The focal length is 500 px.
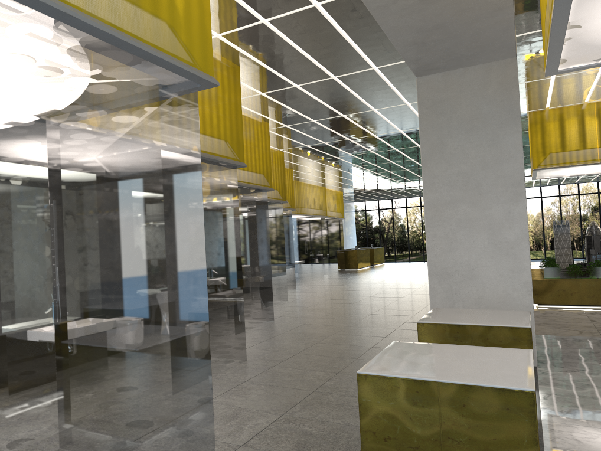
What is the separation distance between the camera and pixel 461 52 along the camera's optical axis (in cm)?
940

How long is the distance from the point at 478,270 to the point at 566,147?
8.65m

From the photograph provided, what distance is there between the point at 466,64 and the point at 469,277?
12.6ft

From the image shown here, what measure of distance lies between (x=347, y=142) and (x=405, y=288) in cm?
812

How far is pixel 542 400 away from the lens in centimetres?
782

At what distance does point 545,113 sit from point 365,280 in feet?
48.1

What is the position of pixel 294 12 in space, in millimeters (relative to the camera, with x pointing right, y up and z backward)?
(-108, 3343, -8152)

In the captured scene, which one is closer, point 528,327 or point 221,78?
point 528,327

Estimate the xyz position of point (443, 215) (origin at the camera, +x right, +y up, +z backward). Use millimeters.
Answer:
(2571, 177, -10348)

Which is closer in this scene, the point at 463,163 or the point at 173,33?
the point at 173,33

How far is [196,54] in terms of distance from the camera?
4.58 metres

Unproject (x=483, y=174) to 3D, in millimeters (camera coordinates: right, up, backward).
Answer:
(3173, 912, -10123)

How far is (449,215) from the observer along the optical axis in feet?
33.8

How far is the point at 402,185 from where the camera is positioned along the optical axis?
3745 cm

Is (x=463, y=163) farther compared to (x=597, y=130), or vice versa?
(x=597, y=130)

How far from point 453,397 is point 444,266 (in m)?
6.15

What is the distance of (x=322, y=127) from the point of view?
1670cm

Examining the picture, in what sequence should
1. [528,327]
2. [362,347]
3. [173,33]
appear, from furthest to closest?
[362,347] > [528,327] > [173,33]

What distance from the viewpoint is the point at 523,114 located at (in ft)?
57.7

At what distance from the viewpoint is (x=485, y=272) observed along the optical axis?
10.1m

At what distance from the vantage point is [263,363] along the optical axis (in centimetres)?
974

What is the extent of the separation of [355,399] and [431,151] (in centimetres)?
507

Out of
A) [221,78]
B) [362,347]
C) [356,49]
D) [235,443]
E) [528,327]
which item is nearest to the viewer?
[235,443]
